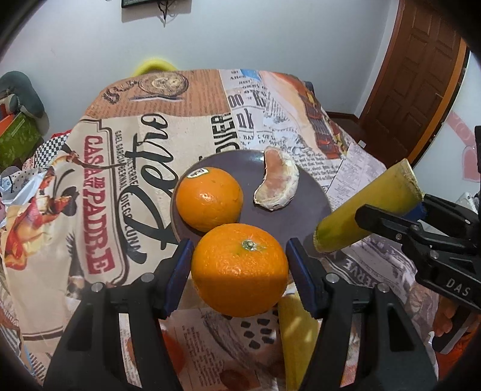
### At which pixel can you see a printed cloth, and how far away, in cm?
120,168, 24cm

### Locate the dark plate with one point.
307,210

### Locate a red-orange fruit and estimate the distance from the camera (cm).
239,281, 9cm

